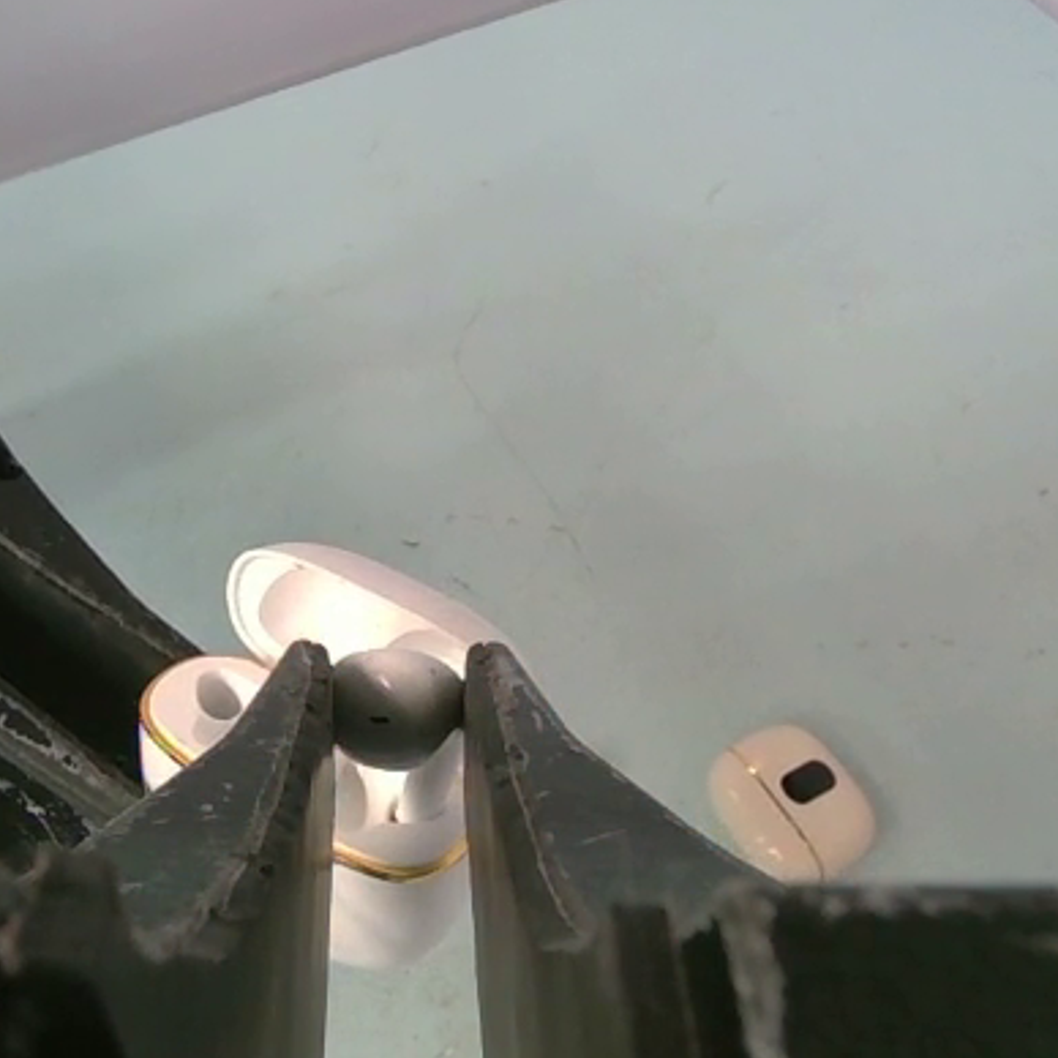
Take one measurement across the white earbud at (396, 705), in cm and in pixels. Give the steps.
Physical size ≈ 1.5 cm
Edge pixels: (396, 650), (396, 770)
Apparent size = 770 - 650 = 120 px
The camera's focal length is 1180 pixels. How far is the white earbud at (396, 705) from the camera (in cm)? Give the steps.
Distance = focal length × physical size / apparent size = 1180 × 1.5 / 120 = 14.8 cm
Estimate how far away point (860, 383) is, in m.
0.526
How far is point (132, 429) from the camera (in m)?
0.568
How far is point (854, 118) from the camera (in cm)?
63.5
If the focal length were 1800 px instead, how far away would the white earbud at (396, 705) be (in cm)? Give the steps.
Distance = focal length × physical size / apparent size = 1800 × 1.5 / 120 = 22.5 cm
